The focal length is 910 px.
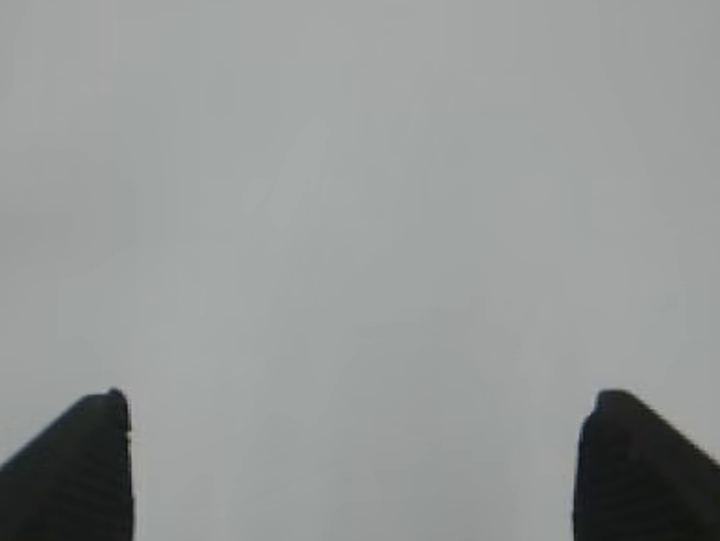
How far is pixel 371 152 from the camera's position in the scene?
0.47 meters

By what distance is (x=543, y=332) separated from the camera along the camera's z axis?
409mm

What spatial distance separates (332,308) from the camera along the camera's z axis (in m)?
0.41

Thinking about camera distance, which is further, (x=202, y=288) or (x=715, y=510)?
(x=202, y=288)

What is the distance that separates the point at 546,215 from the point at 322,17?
18.9 cm

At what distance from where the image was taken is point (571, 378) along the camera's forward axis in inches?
15.58

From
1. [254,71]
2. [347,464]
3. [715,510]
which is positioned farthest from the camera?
[254,71]

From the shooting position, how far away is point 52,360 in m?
0.39

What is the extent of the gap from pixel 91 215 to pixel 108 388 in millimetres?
96

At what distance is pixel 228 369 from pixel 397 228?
110 mm

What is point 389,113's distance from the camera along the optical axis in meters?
0.49

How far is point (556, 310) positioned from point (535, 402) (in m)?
0.05

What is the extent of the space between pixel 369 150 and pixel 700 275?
17.4 centimetres

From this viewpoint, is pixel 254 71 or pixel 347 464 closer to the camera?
pixel 347 464

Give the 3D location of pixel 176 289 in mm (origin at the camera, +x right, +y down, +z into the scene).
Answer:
(-84, 9, 415)

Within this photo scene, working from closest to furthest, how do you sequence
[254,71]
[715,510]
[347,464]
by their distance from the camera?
[715,510] → [347,464] → [254,71]

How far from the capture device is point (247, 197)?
450mm

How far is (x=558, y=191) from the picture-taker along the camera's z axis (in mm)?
461

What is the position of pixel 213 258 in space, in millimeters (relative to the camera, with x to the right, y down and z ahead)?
(-69, -6, 427)

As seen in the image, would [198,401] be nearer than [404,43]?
Yes

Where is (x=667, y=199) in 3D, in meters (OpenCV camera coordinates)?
(0.155, -0.036, 0.460)

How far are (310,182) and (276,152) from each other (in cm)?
2.7

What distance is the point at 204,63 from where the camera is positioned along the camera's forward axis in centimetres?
50.7
